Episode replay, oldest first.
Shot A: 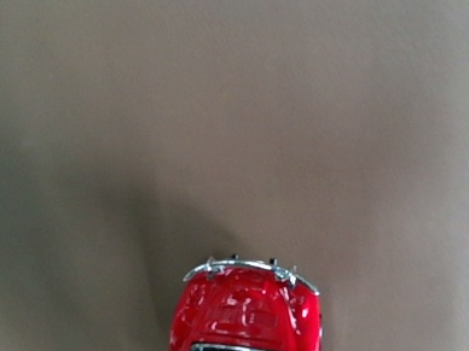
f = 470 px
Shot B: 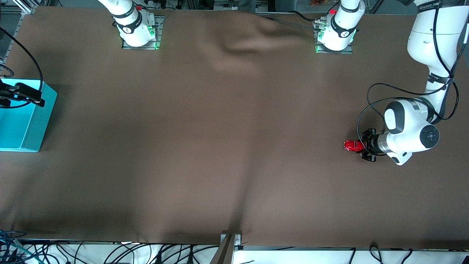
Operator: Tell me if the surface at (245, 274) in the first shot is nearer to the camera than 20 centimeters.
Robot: Yes.
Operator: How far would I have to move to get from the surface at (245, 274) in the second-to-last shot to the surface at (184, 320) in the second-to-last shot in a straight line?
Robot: About 2.2 centimeters.
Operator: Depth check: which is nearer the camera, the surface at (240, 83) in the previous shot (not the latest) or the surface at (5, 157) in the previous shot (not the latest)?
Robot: The surface at (240, 83) in the previous shot (not the latest).
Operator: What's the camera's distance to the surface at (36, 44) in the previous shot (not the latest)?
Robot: About 16.6 centimeters.
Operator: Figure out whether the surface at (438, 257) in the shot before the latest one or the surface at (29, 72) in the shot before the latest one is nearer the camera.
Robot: The surface at (438, 257) in the shot before the latest one.
